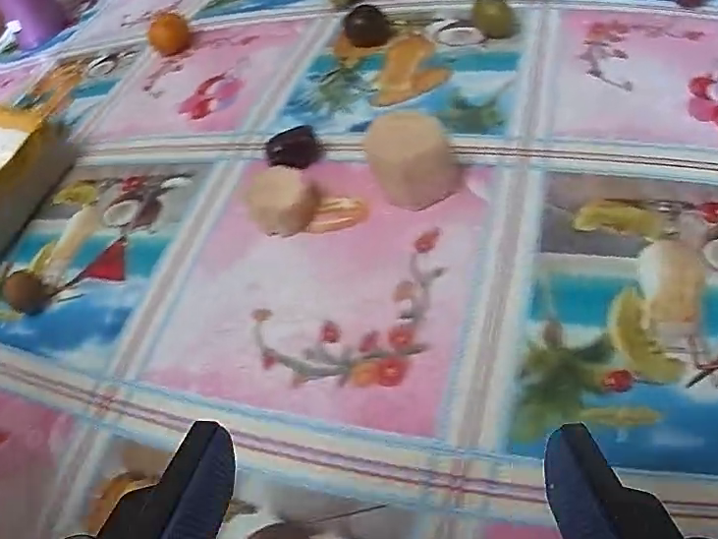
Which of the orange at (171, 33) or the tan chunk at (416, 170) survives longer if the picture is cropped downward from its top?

the tan chunk

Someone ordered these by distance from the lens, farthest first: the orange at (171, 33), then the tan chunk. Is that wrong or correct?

correct

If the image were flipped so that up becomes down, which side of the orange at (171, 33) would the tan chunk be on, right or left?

right

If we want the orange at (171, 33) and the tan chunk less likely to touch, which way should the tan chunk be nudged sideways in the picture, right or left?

right

